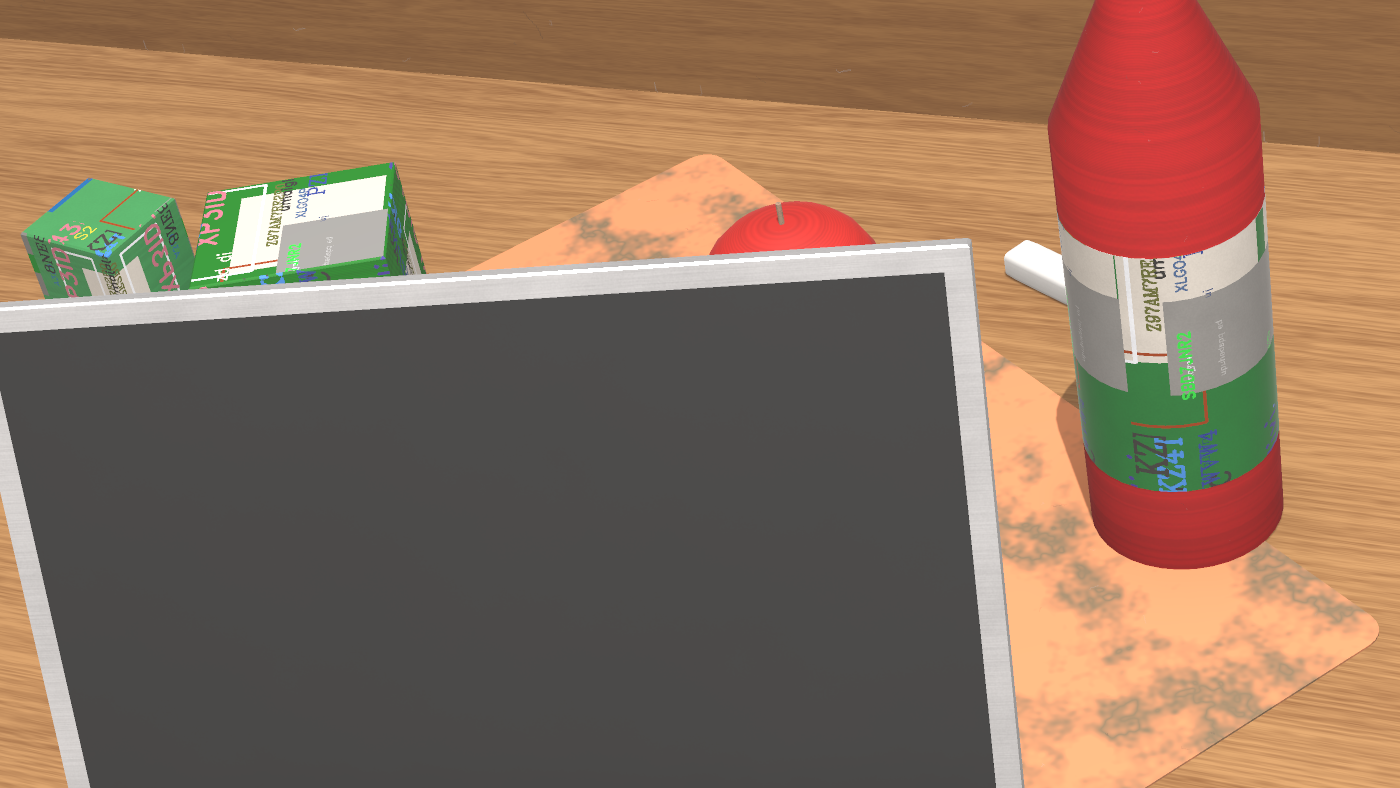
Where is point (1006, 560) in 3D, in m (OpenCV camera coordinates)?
(0.122, 0.066, 1.134)

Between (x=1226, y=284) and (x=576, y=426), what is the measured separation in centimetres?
24.6

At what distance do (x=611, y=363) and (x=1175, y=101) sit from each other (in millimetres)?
218

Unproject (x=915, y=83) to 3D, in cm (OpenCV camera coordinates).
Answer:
(12.9, -18.6, 170.9)

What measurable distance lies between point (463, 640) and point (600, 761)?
66mm

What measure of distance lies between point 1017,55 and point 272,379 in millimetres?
781

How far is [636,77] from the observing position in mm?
1793

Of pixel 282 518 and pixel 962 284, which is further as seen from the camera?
pixel 282 518

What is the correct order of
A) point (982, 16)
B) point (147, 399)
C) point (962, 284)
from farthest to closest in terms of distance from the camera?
1. point (982, 16)
2. point (147, 399)
3. point (962, 284)

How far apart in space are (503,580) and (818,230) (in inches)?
10.73

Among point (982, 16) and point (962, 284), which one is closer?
point (962, 284)

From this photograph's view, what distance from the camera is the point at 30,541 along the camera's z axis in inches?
40.51

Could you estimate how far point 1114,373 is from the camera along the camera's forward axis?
1.064 m

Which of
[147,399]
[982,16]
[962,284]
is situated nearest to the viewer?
[962,284]

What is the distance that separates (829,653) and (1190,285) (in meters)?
0.189

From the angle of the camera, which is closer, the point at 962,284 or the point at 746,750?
the point at 962,284

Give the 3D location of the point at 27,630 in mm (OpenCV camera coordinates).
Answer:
(-284, 100, 1205)

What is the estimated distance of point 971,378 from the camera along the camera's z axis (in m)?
0.944

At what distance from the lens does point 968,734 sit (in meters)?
0.993

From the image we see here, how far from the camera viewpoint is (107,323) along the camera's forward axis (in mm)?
991

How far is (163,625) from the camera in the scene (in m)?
1.032

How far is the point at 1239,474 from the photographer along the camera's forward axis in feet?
3.569

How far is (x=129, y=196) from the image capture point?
1.111 metres
